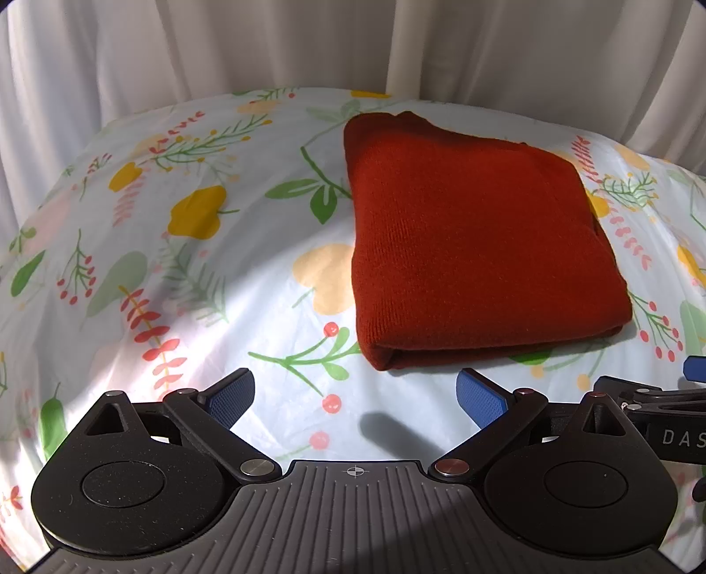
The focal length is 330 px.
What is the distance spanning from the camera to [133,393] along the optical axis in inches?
7.77

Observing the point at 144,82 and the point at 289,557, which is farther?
the point at 144,82

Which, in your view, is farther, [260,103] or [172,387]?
[260,103]

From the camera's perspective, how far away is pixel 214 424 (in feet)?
0.25

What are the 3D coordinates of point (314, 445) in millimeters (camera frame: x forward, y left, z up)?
(183, 25, -95)

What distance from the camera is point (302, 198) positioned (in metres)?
0.30

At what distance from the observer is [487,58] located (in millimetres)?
384

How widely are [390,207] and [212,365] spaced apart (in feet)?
0.54

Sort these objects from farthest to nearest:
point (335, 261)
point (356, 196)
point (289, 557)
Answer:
point (335, 261)
point (356, 196)
point (289, 557)

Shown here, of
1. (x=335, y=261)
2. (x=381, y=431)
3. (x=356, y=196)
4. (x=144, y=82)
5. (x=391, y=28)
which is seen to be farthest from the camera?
(x=144, y=82)

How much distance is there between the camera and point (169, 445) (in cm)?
6.1

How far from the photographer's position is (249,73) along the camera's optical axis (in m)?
0.43

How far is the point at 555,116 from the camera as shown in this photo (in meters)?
0.44

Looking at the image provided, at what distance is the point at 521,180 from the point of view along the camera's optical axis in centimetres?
24.3

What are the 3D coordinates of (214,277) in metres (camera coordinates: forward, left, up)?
(0.255, 0.117, 0.010)

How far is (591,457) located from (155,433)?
0.390ft

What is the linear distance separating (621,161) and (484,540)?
1.762ft

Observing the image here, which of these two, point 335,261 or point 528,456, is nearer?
point 528,456

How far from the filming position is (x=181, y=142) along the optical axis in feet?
1.23

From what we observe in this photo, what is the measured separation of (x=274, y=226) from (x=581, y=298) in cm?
25.4

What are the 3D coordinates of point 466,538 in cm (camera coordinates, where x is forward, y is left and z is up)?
(4.0, -1.8, -4.1)

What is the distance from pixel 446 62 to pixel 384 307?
447mm

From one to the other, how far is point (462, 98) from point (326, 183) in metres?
0.33
